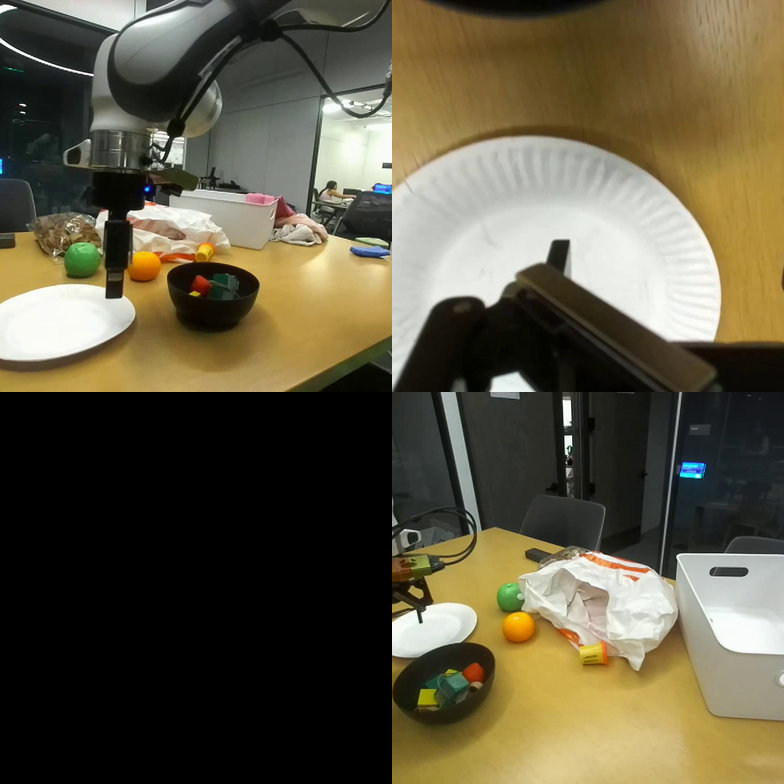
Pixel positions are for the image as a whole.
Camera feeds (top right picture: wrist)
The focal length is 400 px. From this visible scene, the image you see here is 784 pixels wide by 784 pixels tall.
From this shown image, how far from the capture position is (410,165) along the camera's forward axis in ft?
0.758

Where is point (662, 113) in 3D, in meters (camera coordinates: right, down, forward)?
(0.042, -0.047, 0.227)

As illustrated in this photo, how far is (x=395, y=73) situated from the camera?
21.5cm

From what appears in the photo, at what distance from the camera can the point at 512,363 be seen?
0.371ft

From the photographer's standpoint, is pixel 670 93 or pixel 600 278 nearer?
pixel 670 93

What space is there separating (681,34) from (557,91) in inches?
2.91

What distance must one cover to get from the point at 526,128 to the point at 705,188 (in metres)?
0.113

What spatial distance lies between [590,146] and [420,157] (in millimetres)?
96

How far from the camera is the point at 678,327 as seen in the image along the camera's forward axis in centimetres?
26.7

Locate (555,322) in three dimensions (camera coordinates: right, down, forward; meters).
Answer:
(-0.008, 0.031, 0.098)

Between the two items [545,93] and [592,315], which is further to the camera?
[545,93]

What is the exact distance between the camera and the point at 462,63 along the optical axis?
0.213 meters

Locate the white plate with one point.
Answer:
(526, 231)

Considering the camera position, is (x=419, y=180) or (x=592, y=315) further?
(x=419, y=180)

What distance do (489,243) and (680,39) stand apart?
0.528ft

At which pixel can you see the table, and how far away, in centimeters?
(770, 119), 23.2 centimeters

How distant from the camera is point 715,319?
259 millimetres

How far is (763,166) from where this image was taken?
0.792 feet

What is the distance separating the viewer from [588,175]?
23.4 cm
